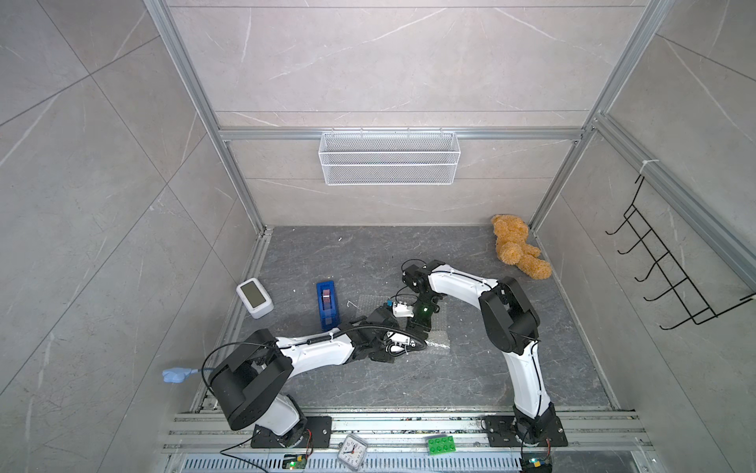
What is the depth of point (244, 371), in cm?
46.9
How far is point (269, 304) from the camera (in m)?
0.95
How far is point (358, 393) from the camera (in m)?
0.82
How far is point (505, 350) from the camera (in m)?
0.57
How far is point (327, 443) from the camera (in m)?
0.73
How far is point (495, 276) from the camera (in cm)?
108.0
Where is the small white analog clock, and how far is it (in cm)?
(352, 450), 70.8 cm
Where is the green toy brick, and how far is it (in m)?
(444, 445), 0.701 m
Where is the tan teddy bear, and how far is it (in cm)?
(508, 243), 96.7 cm
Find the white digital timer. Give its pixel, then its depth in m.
(254, 296), 0.966 m
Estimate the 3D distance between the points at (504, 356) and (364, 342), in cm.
30.4
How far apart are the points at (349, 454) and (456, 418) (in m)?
0.30
